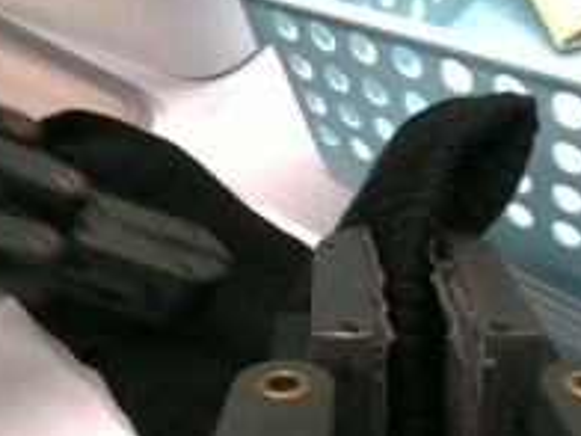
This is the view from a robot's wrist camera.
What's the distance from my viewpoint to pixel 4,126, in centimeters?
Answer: 18.3
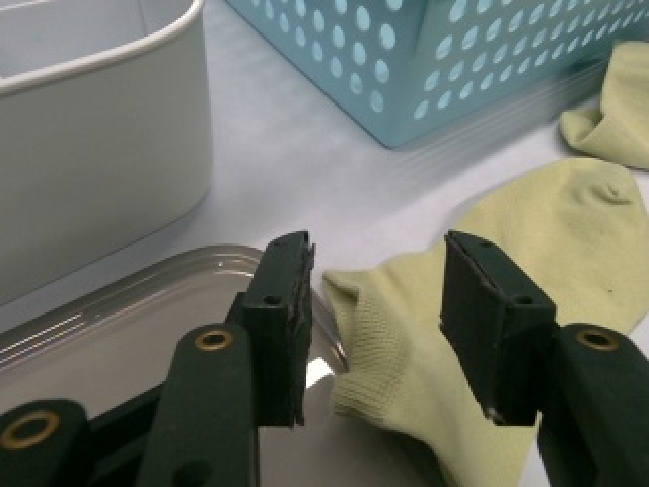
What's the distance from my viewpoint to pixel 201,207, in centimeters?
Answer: 18.1
